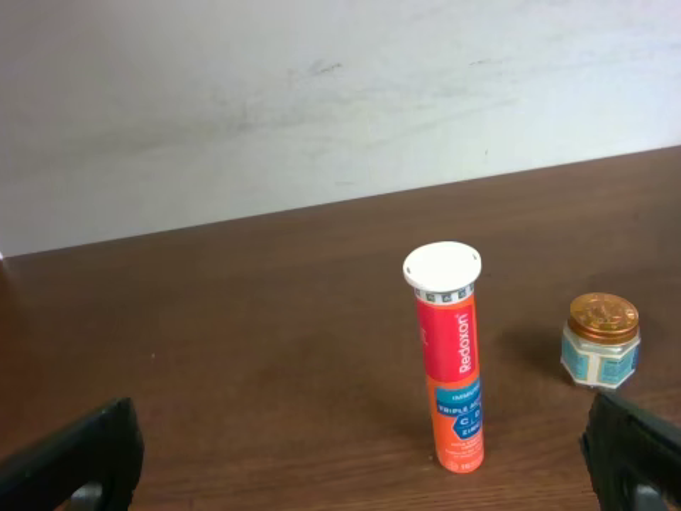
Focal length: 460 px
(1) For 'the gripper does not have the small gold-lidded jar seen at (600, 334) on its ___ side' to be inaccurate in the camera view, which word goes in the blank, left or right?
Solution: right
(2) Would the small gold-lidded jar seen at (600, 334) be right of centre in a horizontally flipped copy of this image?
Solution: no
